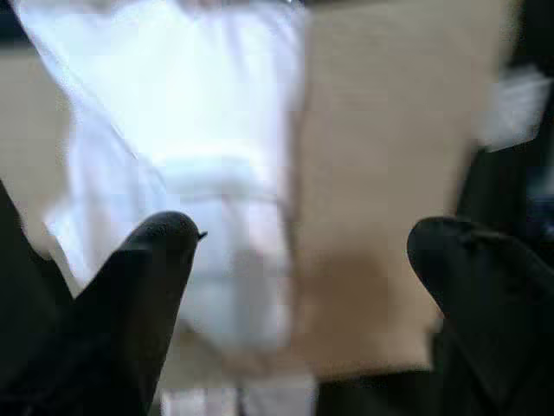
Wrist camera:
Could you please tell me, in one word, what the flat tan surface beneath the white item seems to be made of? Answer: Cardboard
As seen in the photo, which lies farther from the camera: the point at (300, 373) or the point at (331, 201)? Answer in a sentence. Answer: The point at (300, 373) is further away.
Which is further off, the point at (22, 187) or the point at (119, 289)? Answer in a sentence. Answer: The point at (22, 187), it's more distant.
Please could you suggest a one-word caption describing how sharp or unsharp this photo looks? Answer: Blurry
Tell me how far into the scene the point at (218, 361) sits, measured from the camera. Tell me briefly. Answer: Looks like 10.1in.
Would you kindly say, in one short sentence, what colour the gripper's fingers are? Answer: The gripper's fingers are black.
farther from camera: the point at (447, 276) or the spot at (190, 157)? Answer in a sentence. Answer: It's the spot at (190, 157).
